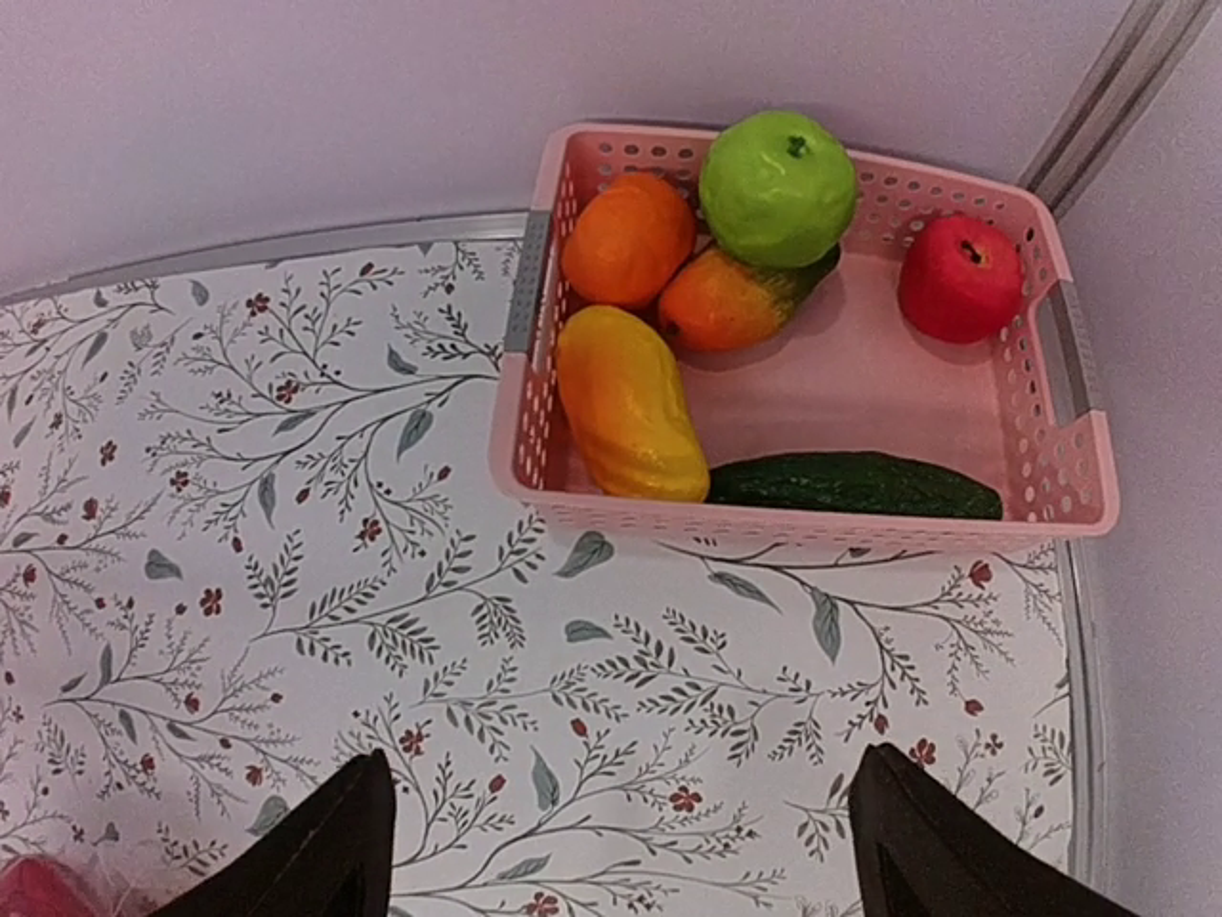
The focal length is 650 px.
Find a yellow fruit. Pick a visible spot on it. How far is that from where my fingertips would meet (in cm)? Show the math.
Where the fingertips would meet: at (622, 788), depth ~ 9.3 cm
Yellow fruit: at (617, 371), depth ~ 29.5 cm
Ahead = object depth - fingertip depth = 29.5 - 9.3 = 20.2 cm
Right of the fingertips ~ 0.1 cm
Down from the fingertips ~ -9.0 cm
Straight-line distance = sqrt(ahead**2 + right**2 + down**2) = sqrt(20.2**2 + 0.1**2 + (-9.0)**2) = 22.1 cm
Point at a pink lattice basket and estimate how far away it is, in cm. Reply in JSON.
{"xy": [1003, 411], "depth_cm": 34.4}
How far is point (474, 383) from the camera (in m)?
0.36
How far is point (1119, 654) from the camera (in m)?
0.31
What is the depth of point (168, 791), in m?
0.28
